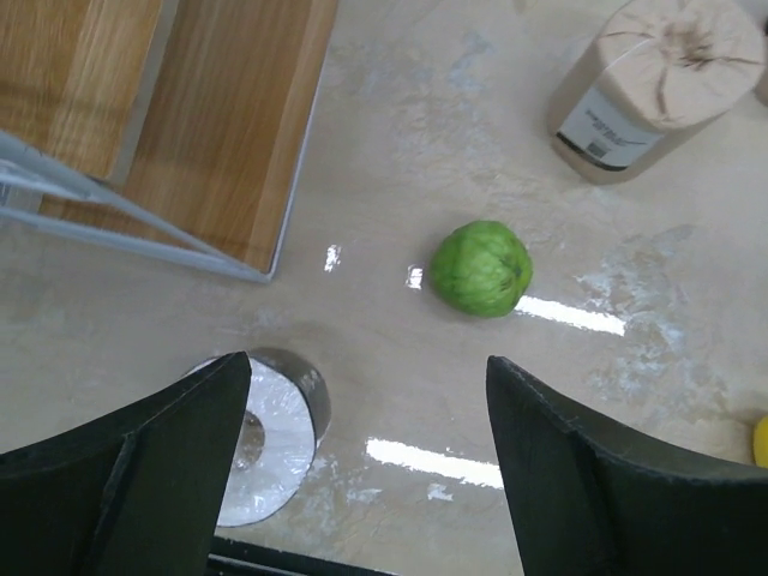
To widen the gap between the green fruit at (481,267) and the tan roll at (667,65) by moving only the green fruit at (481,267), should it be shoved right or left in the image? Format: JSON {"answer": "left"}
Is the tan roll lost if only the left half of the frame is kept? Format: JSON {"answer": "yes"}
